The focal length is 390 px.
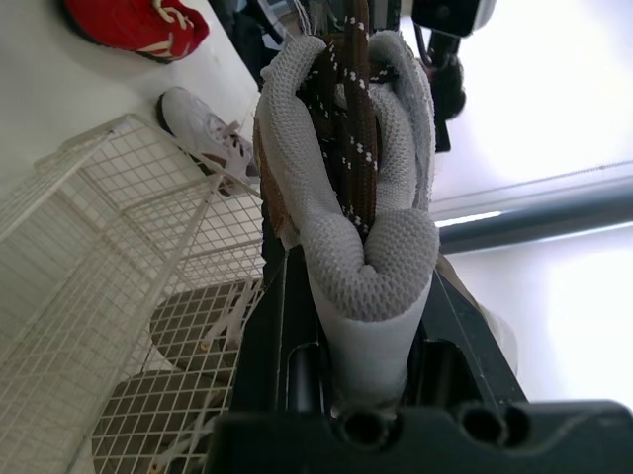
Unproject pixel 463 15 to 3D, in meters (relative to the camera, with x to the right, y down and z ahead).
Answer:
(0.078, -0.120, 0.206)

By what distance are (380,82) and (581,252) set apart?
115.6cm

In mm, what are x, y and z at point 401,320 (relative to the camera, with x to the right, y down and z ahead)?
(12, 12, 57)

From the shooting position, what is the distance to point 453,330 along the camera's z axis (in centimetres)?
6.4

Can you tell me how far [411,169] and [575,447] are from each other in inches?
2.00

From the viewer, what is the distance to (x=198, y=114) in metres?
0.45

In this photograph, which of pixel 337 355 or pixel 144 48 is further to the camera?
pixel 144 48

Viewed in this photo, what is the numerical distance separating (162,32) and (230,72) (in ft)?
0.69

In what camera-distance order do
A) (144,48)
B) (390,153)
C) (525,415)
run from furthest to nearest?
(144,48), (390,153), (525,415)

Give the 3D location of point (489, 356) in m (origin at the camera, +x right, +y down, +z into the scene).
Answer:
(0.027, 0.019, 0.061)

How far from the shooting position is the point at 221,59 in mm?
590

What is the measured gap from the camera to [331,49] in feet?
0.27

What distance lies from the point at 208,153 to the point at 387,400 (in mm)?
431

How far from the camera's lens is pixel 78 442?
0.935 ft

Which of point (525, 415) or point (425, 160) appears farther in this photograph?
point (425, 160)

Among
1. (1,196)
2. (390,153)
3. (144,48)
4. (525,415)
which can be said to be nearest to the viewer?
(525,415)

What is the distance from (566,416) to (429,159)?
5.1 centimetres

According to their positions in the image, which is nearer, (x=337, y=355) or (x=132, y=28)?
(x=337, y=355)

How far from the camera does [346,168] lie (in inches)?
2.84

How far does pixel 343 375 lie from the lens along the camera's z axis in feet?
0.22

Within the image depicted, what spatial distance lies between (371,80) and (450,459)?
0.234 ft

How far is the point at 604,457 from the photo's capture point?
0.05 meters

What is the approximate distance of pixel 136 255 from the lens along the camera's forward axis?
36.6cm
